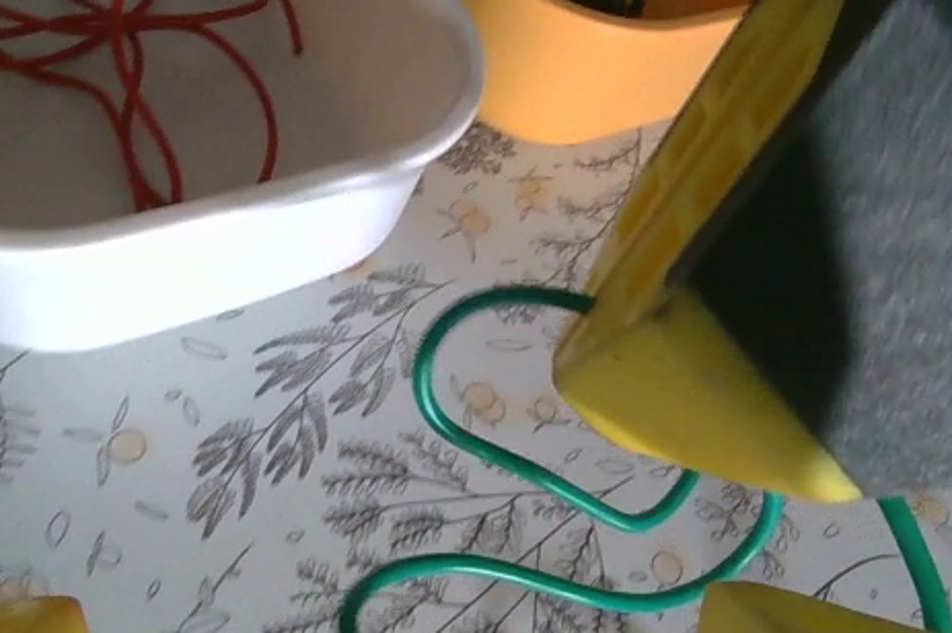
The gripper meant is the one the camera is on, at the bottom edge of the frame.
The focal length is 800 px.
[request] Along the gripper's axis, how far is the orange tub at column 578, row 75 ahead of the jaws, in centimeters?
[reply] The orange tub at column 578, row 75 is 19.0 cm ahead.
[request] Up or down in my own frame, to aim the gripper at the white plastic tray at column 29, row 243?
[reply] Go up.
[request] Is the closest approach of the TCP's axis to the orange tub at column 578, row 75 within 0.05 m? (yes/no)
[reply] no
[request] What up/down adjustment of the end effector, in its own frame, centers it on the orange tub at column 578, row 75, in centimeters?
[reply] The gripper should go 3.7 cm up.
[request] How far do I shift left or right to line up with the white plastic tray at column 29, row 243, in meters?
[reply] My estimate is 0.069 m left.
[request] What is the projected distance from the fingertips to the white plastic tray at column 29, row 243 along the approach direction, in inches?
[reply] Roughly 3.0 in.
